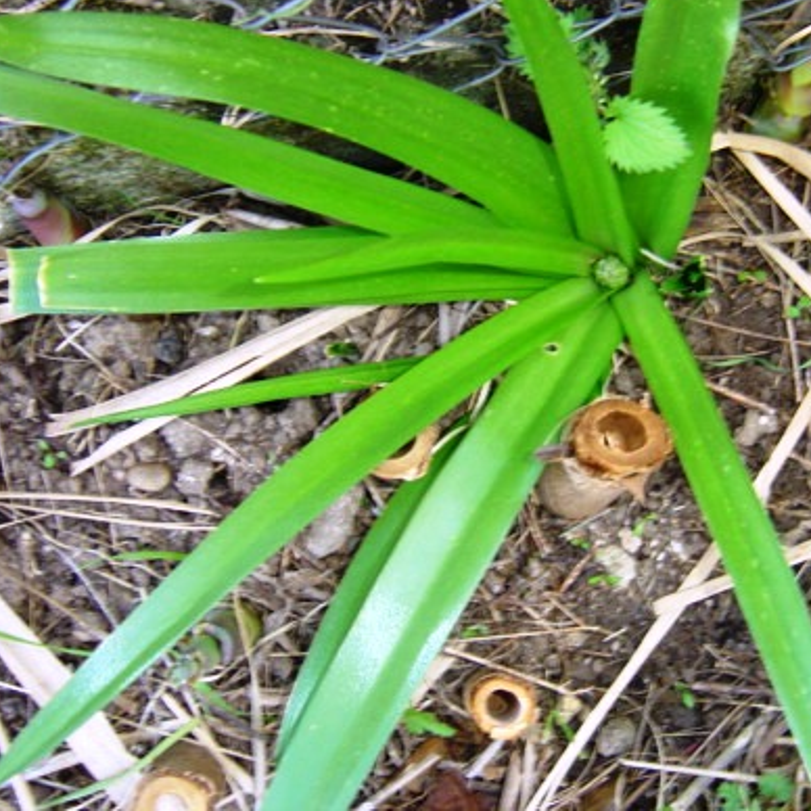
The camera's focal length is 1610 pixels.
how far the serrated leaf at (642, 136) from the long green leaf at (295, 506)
Roughly 0.192 m
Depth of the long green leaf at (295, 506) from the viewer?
Roughly 0.604 m
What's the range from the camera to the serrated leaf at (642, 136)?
Roughly 0.620 m
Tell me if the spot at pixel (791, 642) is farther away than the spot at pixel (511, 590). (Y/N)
N
